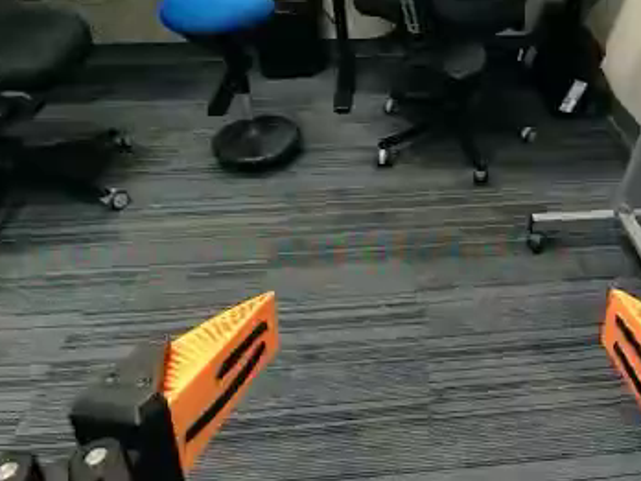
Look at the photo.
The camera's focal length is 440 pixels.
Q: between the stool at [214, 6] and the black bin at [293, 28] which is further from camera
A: black bin
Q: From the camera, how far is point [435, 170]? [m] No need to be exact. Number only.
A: 1.55
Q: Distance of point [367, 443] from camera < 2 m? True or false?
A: true
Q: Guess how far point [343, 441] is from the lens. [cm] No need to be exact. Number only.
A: 97
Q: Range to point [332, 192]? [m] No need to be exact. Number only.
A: 1.55
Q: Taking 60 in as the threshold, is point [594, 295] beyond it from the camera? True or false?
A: false
